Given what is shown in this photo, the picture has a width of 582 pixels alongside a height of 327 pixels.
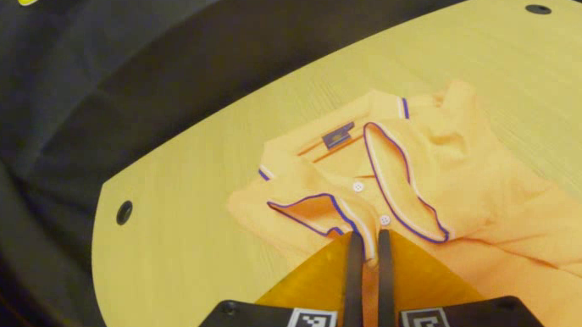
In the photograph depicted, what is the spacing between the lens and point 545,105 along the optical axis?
18.0cm

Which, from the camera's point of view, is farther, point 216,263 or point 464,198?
point 216,263

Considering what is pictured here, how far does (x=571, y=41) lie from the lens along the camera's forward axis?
0.625 feet

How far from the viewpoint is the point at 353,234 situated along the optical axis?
14.8cm

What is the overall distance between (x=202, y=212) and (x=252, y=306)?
304mm

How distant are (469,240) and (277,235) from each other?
0.450 feet

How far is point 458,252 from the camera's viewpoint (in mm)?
150

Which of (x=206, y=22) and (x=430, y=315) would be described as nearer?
(x=430, y=315)

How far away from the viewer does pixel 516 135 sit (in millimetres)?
186

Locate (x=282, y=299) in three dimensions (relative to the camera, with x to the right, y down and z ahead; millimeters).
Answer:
(-7, 60, 94)

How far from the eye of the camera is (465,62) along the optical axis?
11.06 inches

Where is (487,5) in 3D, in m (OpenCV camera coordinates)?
(0.367, -0.352, 0.338)

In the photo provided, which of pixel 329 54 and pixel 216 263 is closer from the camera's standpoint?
pixel 216 263

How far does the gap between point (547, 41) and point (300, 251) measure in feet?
1.453

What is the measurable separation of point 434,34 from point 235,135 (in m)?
0.386

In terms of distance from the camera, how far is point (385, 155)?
7.45 inches

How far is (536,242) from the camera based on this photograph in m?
0.122
